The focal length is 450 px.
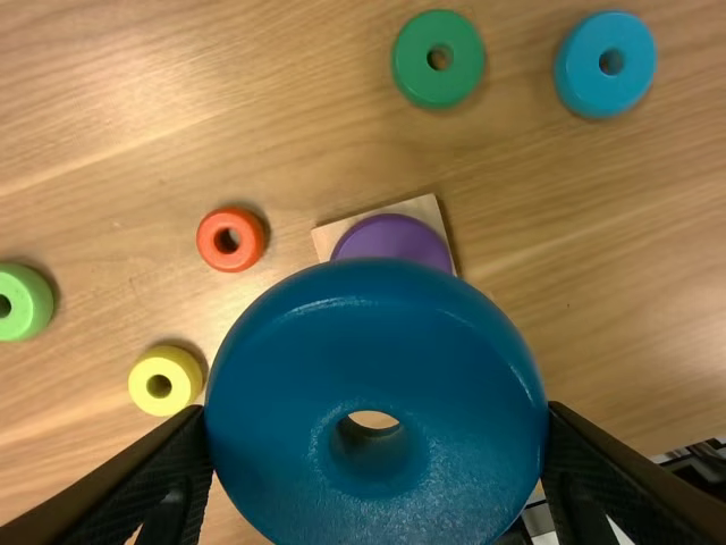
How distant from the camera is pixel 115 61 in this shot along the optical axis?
28.3 centimetres

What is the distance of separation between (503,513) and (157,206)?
289 millimetres

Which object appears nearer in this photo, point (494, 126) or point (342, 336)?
point (342, 336)

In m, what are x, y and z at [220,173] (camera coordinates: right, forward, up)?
(-0.098, 0.298, 0.065)

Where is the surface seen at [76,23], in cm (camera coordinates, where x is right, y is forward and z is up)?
(-18.4, 27.9, 15.7)

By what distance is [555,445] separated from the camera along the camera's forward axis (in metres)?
0.070

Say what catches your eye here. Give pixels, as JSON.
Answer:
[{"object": "dark blue ring", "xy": [376, 329]}]

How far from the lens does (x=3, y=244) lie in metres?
0.302

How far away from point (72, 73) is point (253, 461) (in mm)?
310

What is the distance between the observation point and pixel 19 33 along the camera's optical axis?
279mm

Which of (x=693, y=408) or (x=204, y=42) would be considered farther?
(x=693, y=408)

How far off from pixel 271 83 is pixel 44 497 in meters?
0.350

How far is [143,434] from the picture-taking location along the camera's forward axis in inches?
12.91

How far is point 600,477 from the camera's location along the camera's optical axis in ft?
0.206

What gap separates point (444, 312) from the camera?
0.073 m

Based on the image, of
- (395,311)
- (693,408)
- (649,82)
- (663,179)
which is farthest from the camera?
(693,408)

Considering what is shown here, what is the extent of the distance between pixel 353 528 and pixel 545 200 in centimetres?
27.3

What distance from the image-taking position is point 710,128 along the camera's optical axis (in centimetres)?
30.1
